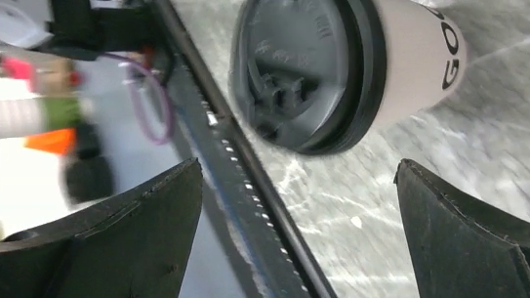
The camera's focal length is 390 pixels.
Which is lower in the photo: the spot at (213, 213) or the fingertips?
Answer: The spot at (213, 213) is lower in the photo.
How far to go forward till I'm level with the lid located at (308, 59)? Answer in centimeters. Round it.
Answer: That'd be 4 centimeters.
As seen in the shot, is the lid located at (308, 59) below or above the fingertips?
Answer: In the shot, the lid located at (308, 59) is above the fingertips.
